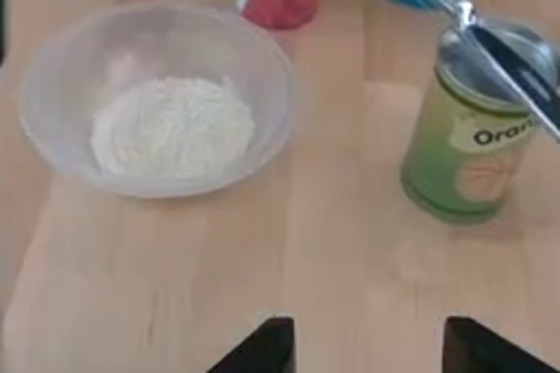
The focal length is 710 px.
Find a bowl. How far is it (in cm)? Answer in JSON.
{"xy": [147, 40], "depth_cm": 45.4}
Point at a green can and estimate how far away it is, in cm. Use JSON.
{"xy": [476, 127], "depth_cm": 36.5}
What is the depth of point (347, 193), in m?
0.434
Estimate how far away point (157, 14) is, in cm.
45.1
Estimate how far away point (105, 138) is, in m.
0.430
